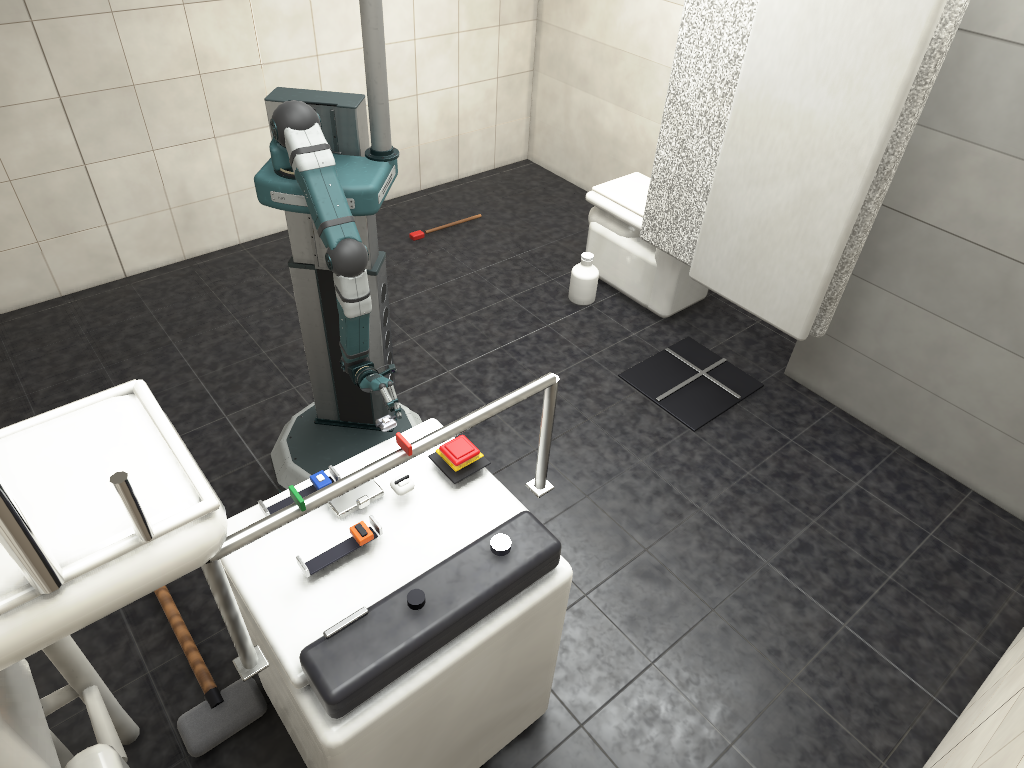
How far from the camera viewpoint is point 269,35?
3369mm

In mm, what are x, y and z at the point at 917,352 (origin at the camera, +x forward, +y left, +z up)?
(2697, -1576, 122)

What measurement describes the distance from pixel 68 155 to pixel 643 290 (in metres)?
2.73

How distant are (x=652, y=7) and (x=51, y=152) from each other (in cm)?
298.8

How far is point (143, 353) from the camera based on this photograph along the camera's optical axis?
10.212 ft

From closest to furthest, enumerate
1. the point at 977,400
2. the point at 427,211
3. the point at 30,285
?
the point at 977,400, the point at 30,285, the point at 427,211

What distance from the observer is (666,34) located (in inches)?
143.53

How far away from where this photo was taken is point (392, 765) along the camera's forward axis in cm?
146.0

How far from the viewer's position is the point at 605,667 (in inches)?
83.32

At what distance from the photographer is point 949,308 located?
253.9cm

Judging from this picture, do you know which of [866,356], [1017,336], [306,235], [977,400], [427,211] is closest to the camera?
[306,235]

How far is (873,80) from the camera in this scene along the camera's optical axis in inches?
79.69

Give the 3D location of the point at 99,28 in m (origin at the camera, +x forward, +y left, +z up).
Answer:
(2.923, 1.738, 1.498)

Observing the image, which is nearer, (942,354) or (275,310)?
(942,354)

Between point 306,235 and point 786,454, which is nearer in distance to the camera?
point 306,235

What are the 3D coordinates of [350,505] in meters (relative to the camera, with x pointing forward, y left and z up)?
(1.560, 0.363, -0.273)

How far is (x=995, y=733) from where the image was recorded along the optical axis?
4.649ft

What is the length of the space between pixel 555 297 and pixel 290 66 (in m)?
1.78

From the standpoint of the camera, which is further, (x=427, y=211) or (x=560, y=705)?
(x=427, y=211)

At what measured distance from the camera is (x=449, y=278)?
12.139 feet

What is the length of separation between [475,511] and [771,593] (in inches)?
50.75

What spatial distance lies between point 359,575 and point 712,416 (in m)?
1.94

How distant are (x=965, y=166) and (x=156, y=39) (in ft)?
10.77
